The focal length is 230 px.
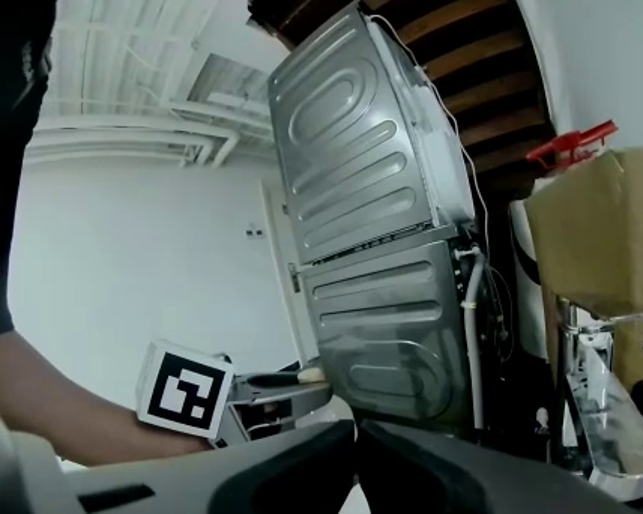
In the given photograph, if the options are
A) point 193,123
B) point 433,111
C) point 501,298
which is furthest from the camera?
point 193,123

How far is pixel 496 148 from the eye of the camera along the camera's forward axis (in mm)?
1468

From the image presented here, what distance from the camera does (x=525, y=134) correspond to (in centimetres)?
125.3

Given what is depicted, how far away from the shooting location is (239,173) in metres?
2.429

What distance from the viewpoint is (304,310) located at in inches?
99.16

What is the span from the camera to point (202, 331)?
1.782m

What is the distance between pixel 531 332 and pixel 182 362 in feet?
4.170

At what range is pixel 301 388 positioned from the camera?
0.692 feet

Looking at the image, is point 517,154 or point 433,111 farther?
point 517,154

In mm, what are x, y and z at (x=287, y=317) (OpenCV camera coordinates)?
(-369, 633, 2358)

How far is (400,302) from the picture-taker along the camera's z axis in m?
0.531

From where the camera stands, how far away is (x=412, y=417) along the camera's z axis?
0.508 metres

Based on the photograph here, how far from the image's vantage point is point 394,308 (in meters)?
0.545

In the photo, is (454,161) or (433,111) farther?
(433,111)

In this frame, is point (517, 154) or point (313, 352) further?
point (313, 352)

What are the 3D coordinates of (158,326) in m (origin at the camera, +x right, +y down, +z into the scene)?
(-1.302, 0.485, 1.582)

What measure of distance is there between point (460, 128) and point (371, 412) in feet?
6.437

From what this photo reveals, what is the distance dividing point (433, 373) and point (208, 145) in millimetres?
2369

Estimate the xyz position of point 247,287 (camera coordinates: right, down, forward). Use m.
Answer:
(-0.718, 0.279, 2.166)

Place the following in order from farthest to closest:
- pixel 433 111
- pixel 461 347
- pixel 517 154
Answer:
pixel 517 154
pixel 433 111
pixel 461 347

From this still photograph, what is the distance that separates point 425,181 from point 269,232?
2159 millimetres

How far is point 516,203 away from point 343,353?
105.5 centimetres

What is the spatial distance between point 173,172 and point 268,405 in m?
2.421
